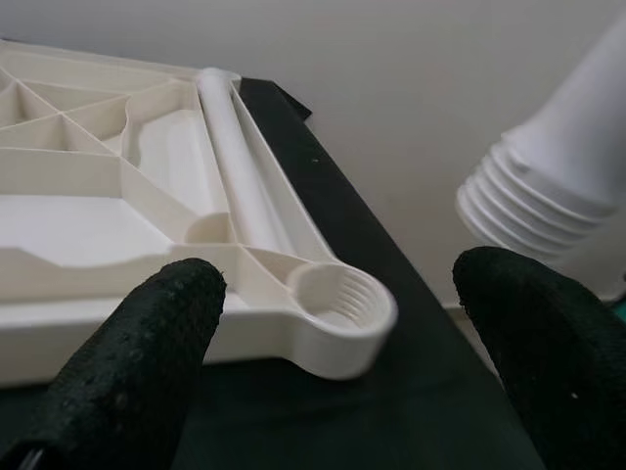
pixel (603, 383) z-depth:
2 inches
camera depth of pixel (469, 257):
4 inches
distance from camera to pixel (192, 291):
3 inches
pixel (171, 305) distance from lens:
3 inches
